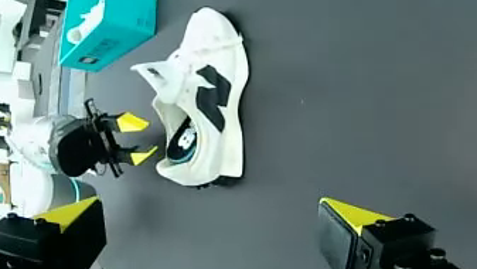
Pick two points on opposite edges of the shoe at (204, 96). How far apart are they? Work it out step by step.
Physical span ≈ 13.8 cm
Endpoints: (155, 109), (243, 87)
Span in pixels = √((243 - 155)² + (109 - 87)²) = 91 px
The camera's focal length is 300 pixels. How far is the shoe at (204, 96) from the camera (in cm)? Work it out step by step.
Distance from the camera = focal length · physical span / span in pixels = 300 · 13.8 / 91 = 45.5 cm
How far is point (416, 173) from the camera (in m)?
0.263
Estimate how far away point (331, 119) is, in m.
0.353
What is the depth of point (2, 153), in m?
3.660
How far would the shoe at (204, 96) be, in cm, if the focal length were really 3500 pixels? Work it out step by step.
Distance from the camera = focal length · physical span / span in pixels = 3500 · 13.8 / 91 = 530.8 cm
